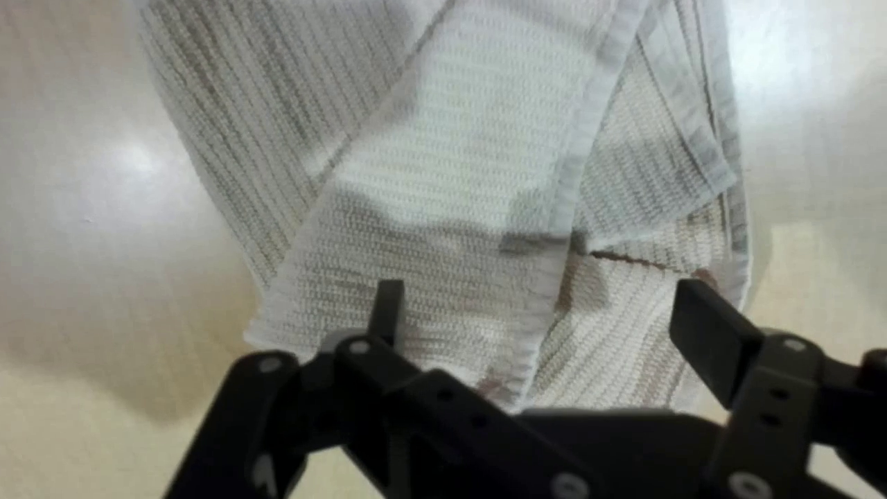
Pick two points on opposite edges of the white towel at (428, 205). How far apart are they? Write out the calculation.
Physical span ≈ 23.6 cm
Edge pixels: (215, 205), (745, 205)
Apparent span = 745 - 215 = 530 px
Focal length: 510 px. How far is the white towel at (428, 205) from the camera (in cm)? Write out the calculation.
Distance = focal length × physical span / apparent span = 510 × 23.6 / 530 = 22.7 cm
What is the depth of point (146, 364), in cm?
26.9
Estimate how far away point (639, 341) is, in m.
0.248
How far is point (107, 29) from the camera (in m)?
0.214
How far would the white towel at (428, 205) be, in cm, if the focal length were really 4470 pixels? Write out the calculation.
Distance = focal length × physical span / apparent span = 4470 × 23.6 / 530 = 199.0 cm
